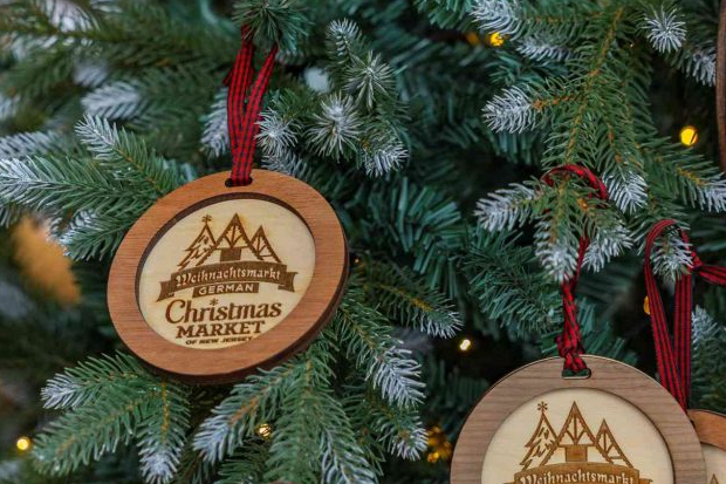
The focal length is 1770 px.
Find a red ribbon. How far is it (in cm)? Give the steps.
Location: (570, 285)
Edges: (570, 372), (580, 164)
Apparent size = √((580 − 570)² + (372 − 164)²) = 208 px
True size ≈ 7.4 cm
Depth = focal length × true size ÷ apparent size = 1770 × 7.4 ÷ 208 = 63.0 cm
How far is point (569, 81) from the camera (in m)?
0.67
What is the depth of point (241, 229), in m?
0.66
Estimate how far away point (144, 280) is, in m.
0.66
